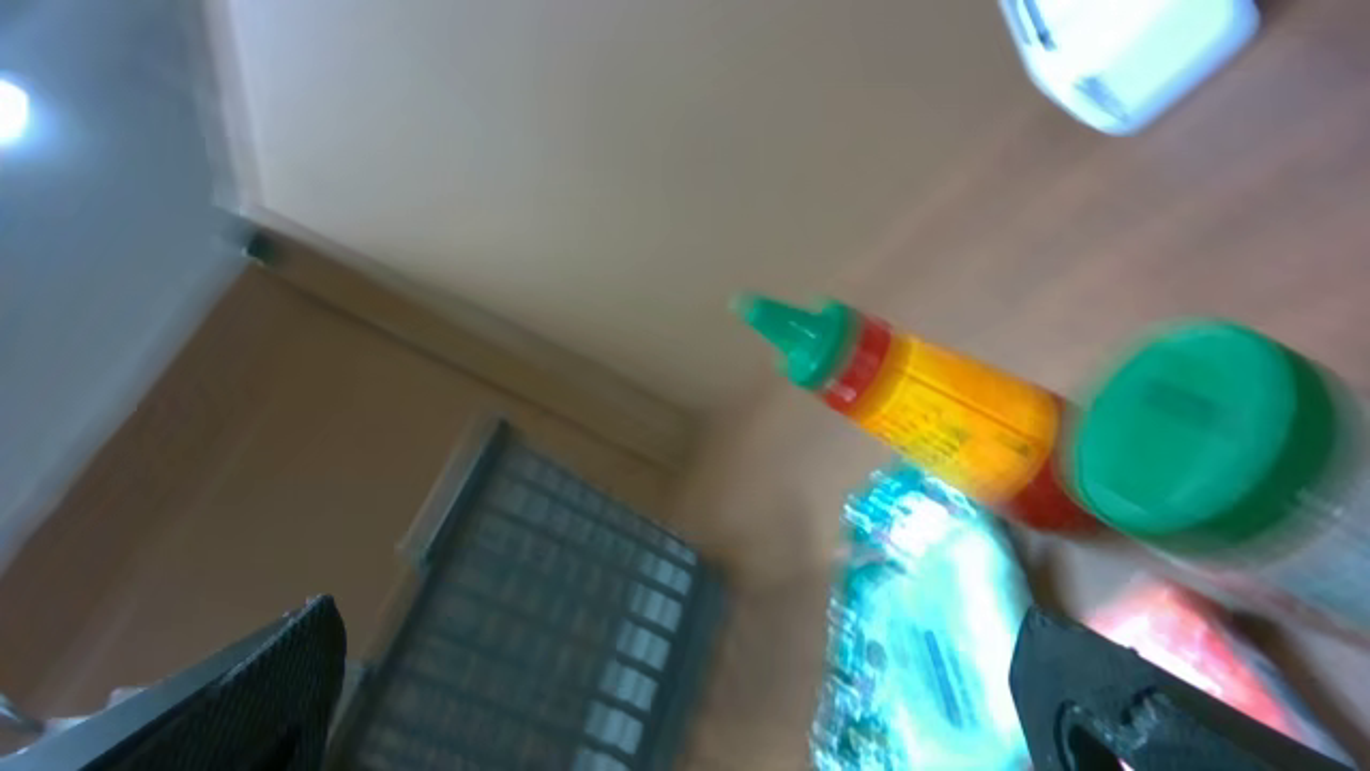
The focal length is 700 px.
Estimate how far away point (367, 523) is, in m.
0.967
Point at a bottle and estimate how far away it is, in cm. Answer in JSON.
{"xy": [968, 418], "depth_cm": 28.6}
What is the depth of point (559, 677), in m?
0.584
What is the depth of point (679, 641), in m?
0.644
